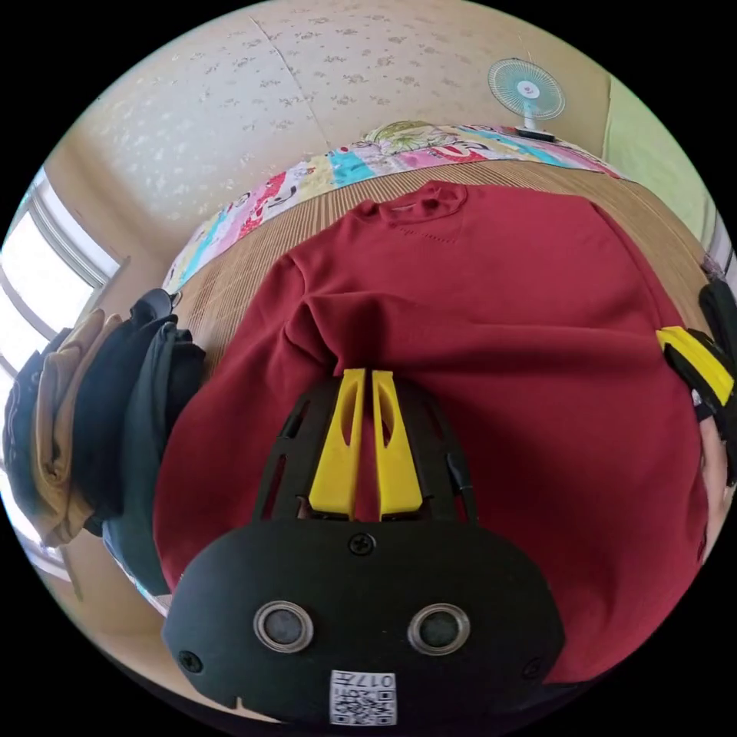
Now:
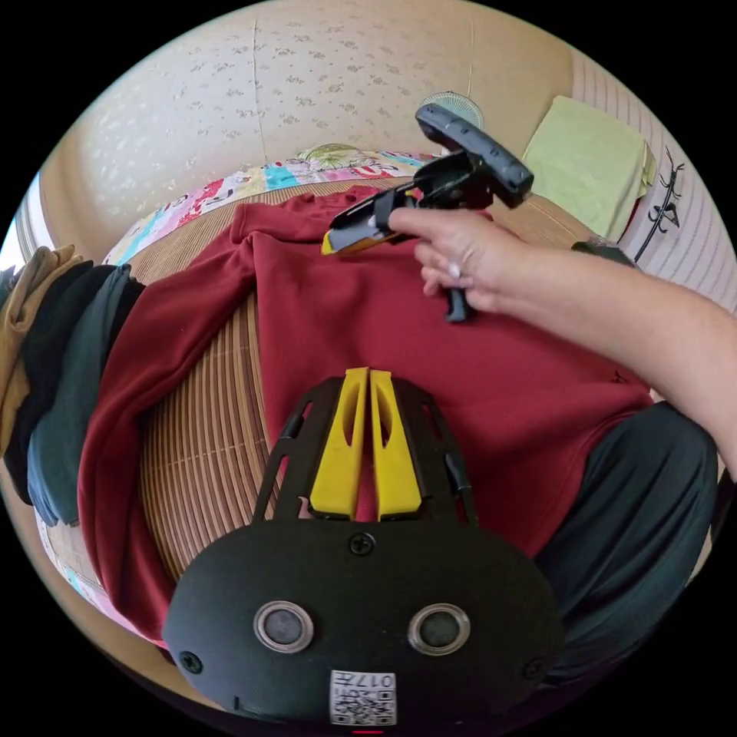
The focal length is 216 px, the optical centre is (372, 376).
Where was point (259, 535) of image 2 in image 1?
on the gripper
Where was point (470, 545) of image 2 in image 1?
on the gripper
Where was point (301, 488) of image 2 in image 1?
on the gripper
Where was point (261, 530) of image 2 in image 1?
on the gripper
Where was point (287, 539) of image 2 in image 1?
on the gripper
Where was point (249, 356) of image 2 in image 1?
hidden
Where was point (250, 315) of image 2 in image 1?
hidden
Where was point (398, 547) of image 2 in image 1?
on the gripper
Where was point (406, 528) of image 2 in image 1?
on the gripper
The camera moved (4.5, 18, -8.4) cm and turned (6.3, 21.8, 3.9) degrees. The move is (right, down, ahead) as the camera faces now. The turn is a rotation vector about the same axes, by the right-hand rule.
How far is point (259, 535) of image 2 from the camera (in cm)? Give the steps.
In image 1: it moves with the camera, so can't triangulate
Depth ≈ 4.5 cm
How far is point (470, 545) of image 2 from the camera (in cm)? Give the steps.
In image 1: it moves with the camera, so can't triangulate
Depth ≈ 4.4 cm
